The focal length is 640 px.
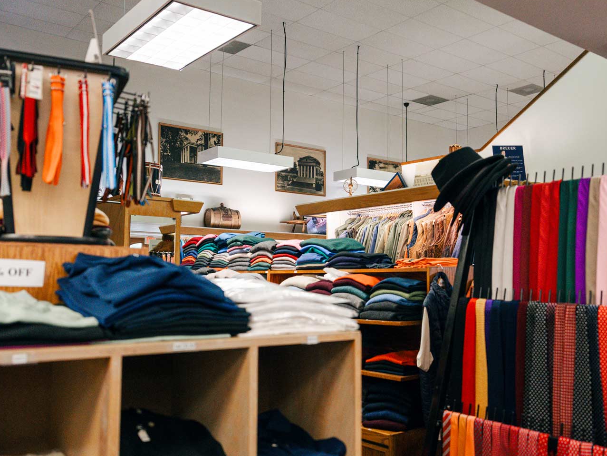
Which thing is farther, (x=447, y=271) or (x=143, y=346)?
(x=447, y=271)

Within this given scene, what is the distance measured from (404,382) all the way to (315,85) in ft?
21.1

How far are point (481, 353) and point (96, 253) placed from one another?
141 cm

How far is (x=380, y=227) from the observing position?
15.1 ft

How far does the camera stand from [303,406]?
178 cm

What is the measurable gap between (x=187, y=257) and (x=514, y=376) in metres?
4.26

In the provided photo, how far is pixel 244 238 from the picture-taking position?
213 inches

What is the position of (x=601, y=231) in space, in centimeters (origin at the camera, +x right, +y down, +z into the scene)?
(100, 1, 208)

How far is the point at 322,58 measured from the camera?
7.98m

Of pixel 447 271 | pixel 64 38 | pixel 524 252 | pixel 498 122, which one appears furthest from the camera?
pixel 498 122

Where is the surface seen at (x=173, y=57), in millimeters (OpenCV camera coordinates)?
(-822, -1082, 4163)

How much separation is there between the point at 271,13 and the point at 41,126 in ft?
17.6

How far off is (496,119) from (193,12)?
7786 mm

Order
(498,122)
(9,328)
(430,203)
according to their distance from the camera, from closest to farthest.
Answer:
(9,328) → (430,203) → (498,122)

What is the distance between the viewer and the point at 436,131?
36.3 ft

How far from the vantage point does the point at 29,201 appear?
153 cm

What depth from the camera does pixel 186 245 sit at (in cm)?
629

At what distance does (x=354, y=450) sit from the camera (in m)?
1.61

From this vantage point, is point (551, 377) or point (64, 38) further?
point (64, 38)

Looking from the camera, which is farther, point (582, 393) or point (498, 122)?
point (498, 122)

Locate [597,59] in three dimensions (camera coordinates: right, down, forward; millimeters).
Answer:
(2498, -1429, 5252)

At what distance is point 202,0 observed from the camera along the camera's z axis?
334cm

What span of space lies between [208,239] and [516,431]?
4219 millimetres
